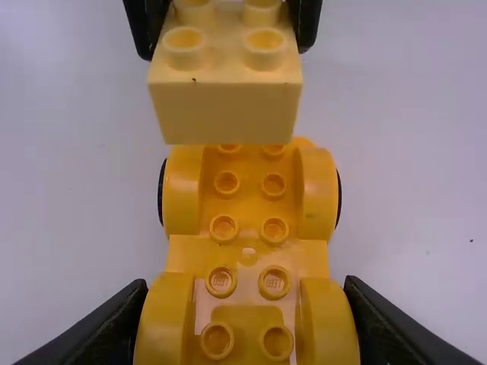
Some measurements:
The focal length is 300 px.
Prompt: Is the round-fendered chassis right of the gripper or left of it?
a) right
b) left
Response: b

Prompt: How far above or below the gripper's pointing line does the block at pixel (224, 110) sit in the in-hand camera?
a) up 5.9 cm
b) down 5.9 cm
Response: a

Prompt: In the end effector frame, what up/down move lines me up with the round-fendered chassis? In cm, please.
Response: up 1.3 cm

